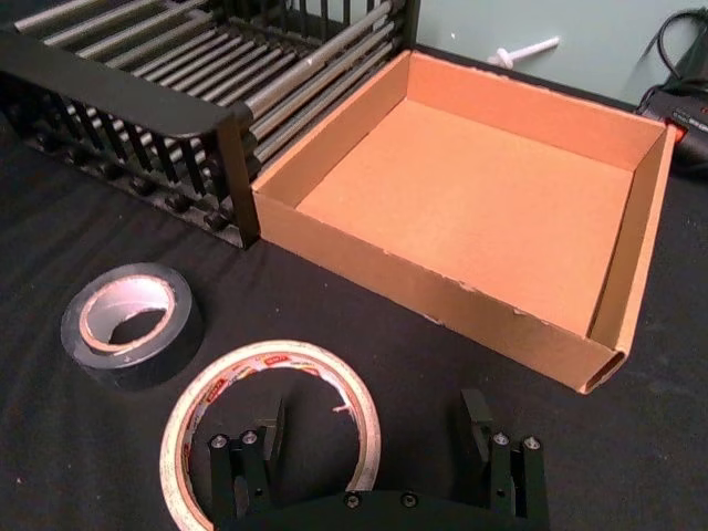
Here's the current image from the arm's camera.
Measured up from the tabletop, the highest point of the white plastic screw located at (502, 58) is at 1 inch.
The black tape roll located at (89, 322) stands 1 inch high.
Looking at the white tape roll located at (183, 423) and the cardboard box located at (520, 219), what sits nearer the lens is the white tape roll.
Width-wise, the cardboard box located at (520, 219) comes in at 8 inches.
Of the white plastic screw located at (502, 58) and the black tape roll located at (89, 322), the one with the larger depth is the white plastic screw.
